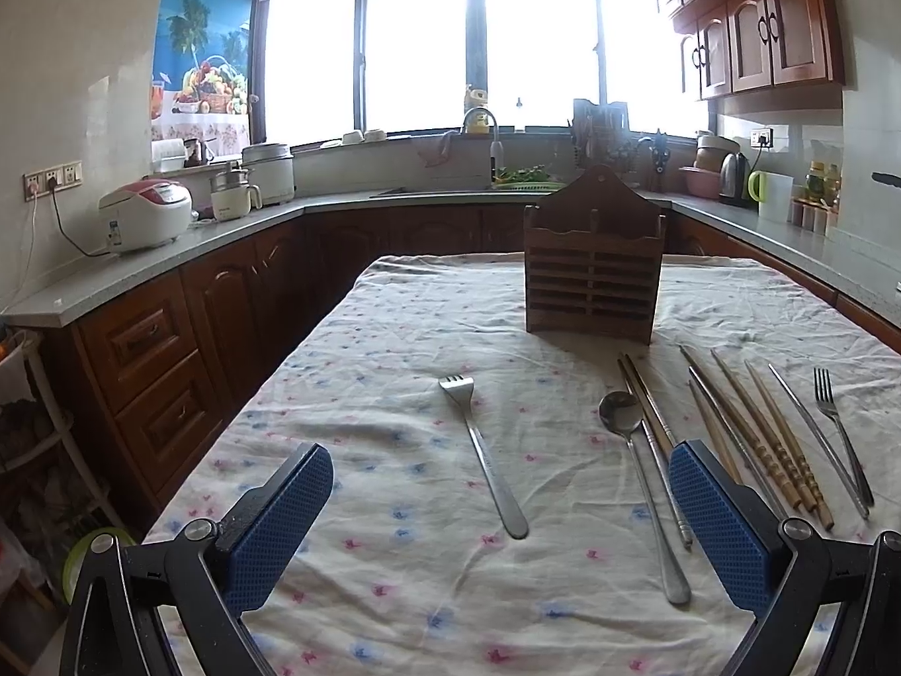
Where would you grab the slatted wooden utensil holder at (x=593, y=236), its right or left side, to pull it out toward the nearest side edge of the image? right
Which half of the photo, left or right, would you crop off to keep the slatted wooden utensil holder at (x=593, y=236)? left
